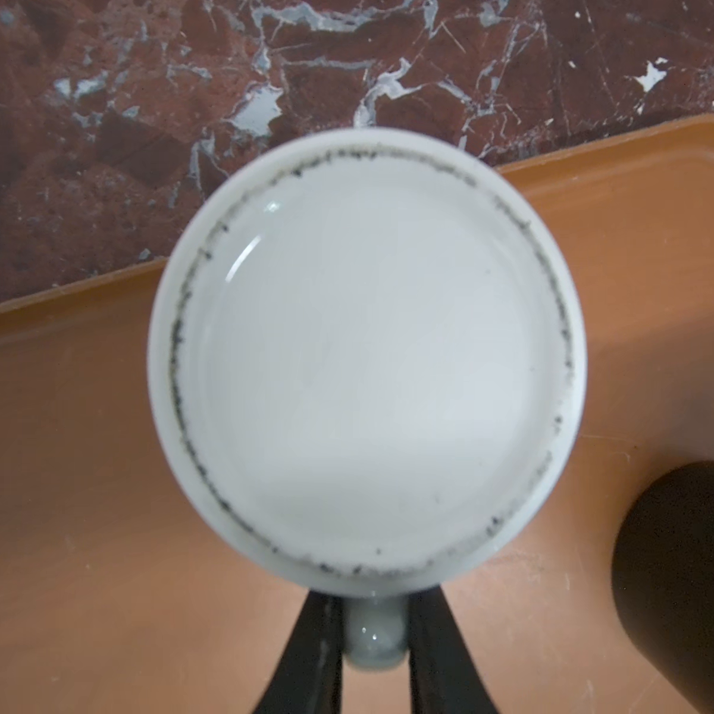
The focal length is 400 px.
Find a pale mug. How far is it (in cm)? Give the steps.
Location: (365, 345)
Edges: (201, 208), (533, 517)
Size in the image = √((533 - 201)² + (517 - 208)²) = 454 px
True size ≈ 7.0 cm
Depth = focal length · true size / size in the image = 400 · 7.0 / 454 = 6.2 cm
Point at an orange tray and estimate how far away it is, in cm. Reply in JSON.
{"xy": [24, 494], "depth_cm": 14.5}
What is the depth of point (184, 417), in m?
0.062
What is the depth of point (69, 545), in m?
0.146
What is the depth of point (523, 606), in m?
0.155
